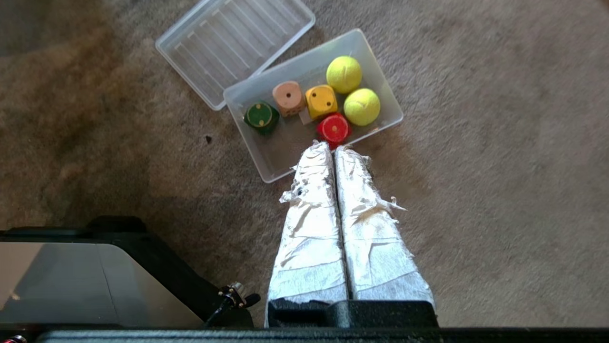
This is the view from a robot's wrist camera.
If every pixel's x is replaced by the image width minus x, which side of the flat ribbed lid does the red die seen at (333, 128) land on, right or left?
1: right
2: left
2

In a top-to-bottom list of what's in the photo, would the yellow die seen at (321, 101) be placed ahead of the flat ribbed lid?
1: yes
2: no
2

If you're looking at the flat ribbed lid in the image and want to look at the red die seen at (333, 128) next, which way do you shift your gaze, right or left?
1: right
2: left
1

